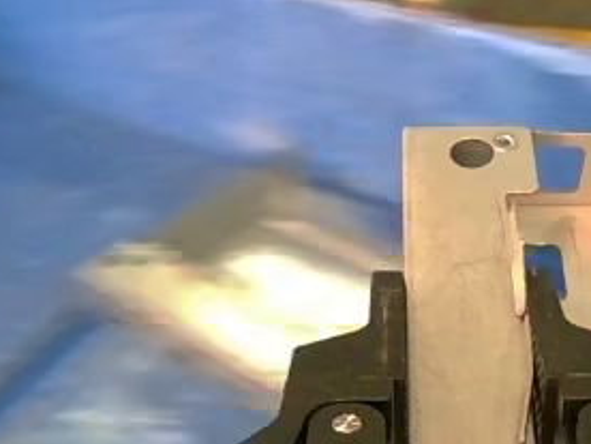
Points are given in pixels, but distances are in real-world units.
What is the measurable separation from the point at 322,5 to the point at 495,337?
10.83 inches

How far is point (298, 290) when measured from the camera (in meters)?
0.377

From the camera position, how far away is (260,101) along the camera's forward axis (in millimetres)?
448

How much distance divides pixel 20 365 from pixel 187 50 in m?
0.174

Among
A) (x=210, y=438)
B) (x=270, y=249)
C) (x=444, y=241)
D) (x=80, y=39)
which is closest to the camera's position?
(x=444, y=241)

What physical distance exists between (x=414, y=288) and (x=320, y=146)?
11.07 inches

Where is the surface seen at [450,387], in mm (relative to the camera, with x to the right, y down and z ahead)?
(25, 26, 144)

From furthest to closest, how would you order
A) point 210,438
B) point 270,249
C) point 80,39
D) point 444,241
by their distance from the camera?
point 80,39 → point 270,249 → point 210,438 → point 444,241

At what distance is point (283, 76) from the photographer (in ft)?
1.417

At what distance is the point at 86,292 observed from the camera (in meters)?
0.400

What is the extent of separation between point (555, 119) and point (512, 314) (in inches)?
8.51

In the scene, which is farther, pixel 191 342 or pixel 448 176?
pixel 191 342

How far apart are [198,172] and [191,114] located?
33mm

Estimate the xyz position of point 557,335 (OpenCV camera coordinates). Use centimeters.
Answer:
(4.1, 1.7, 14.0)

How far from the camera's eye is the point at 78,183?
467 mm

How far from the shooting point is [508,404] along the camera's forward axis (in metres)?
0.141

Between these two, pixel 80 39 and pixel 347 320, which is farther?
pixel 80 39

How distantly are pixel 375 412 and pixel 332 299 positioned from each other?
247mm

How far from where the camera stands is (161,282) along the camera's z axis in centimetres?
35.5

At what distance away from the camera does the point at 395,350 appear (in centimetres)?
14.0

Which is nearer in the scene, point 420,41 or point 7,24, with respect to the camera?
point 420,41

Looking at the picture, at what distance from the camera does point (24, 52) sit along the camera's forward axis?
53.1 centimetres

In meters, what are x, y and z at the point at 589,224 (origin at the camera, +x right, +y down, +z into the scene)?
(0.064, 0.000, 0.198)
